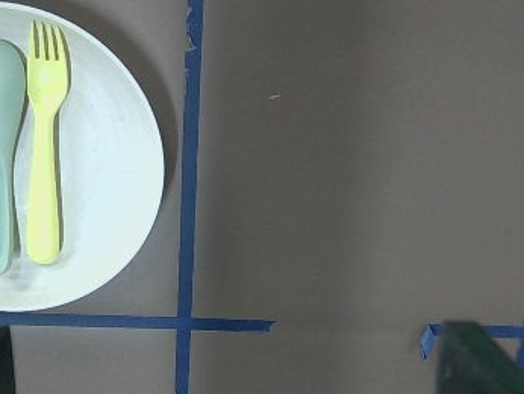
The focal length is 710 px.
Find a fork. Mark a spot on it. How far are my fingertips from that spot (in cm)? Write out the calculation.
Where the fingertips would meet: at (223, 339), depth ~ 15.9 cm
Fork: at (47, 64), depth ~ 41.8 cm
Forward = object depth - fingertip depth = 41.8 - 15.9 = 25.9 cm
Right of the fingertips ~ -8.5 cm
Down from the fingertips ~ -9.9 cm
Distance = sqrt(forward**2 + right**2 + down**2) = sqrt(25.9**2 + (-8.5)**2 + (-9.9)**2) = 29.0 cm
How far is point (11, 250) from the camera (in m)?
0.457
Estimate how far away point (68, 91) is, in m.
0.432
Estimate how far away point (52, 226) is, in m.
0.452
